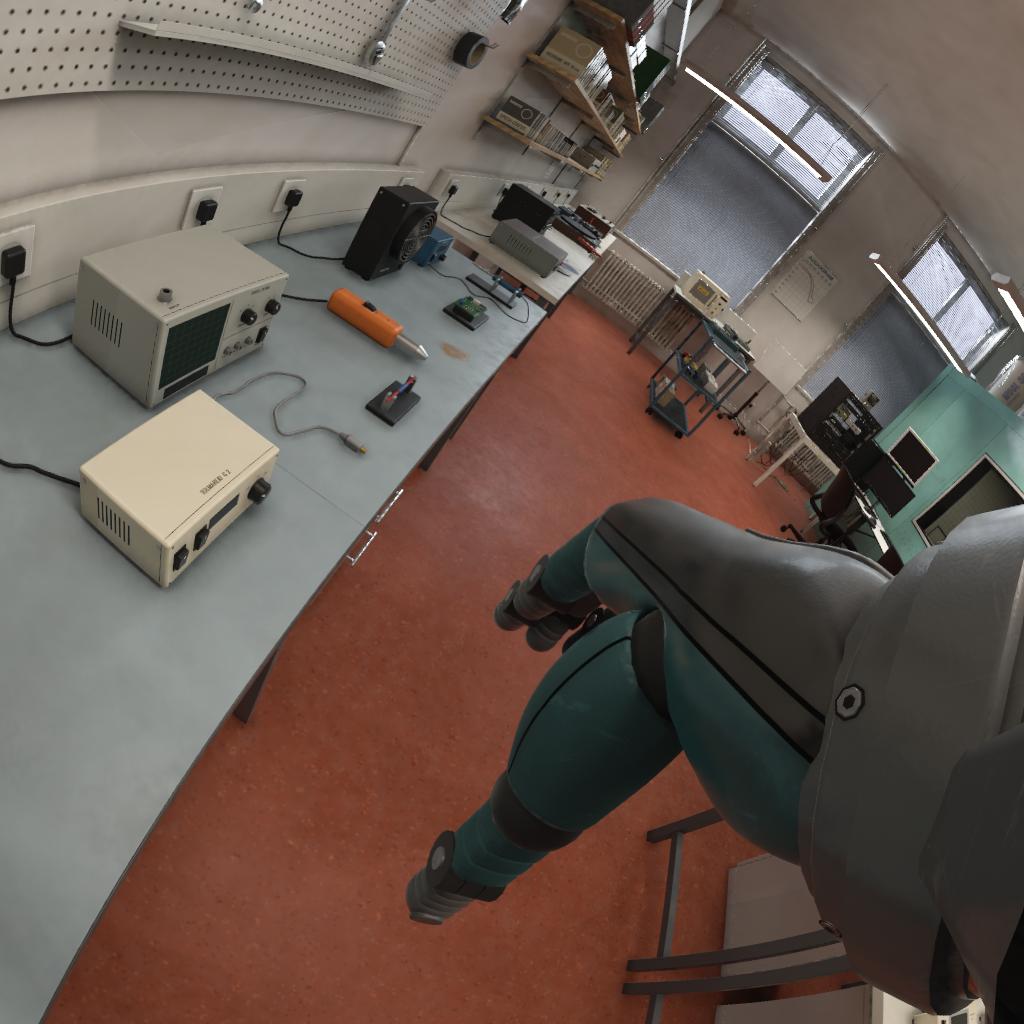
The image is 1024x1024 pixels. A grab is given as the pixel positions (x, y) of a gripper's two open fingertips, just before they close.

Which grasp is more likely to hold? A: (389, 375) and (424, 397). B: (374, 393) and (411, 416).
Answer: B

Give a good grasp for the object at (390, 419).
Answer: [[372, 393], [412, 418]]

